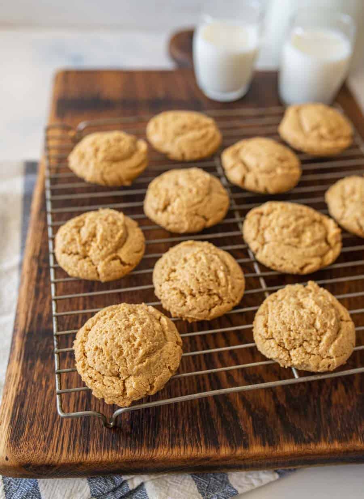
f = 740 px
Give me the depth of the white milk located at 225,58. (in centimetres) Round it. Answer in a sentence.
The camera depth at the white milk located at 225,58 is 68 centimeters.
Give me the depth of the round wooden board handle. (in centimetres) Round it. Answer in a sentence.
The camera depth at the round wooden board handle is 76 centimeters.
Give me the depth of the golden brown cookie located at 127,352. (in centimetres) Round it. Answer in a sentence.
The camera depth at the golden brown cookie located at 127,352 is 51 centimeters.
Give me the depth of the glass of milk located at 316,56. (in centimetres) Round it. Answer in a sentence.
The camera depth at the glass of milk located at 316,56 is 69 centimeters.
